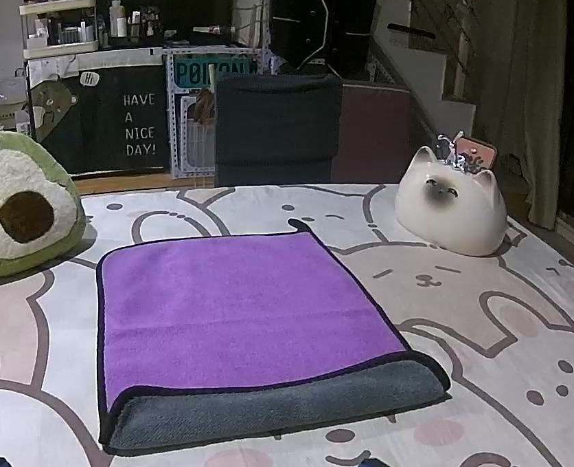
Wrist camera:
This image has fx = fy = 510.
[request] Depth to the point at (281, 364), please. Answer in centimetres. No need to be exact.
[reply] 45 centimetres from the camera.
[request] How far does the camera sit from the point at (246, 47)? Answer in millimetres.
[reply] 2263 millimetres, roughly.
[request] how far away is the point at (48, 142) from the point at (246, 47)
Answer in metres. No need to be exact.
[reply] roughly 0.99 metres
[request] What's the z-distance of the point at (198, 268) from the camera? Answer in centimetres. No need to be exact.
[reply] 58 centimetres, roughly.
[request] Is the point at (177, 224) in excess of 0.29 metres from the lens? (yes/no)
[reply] yes
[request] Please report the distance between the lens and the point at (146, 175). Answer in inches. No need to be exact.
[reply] It's roughly 91 inches from the lens.
